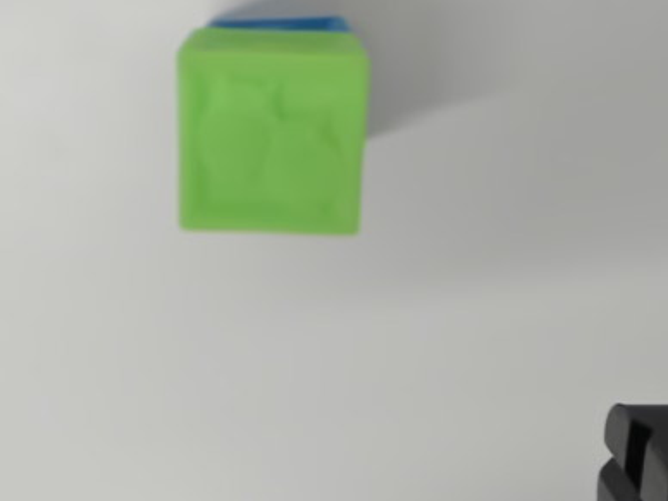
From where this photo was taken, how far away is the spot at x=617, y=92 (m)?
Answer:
I'd say 0.355 m.
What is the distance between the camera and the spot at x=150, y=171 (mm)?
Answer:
The spot at x=150, y=171 sits about 355 mm away.
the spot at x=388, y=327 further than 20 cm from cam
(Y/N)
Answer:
Y
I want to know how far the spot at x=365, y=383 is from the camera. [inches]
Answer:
It's about 15.6 in away.
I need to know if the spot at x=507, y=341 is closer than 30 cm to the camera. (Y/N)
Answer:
N
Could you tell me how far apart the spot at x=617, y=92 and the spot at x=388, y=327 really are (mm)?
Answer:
roughly 136 mm
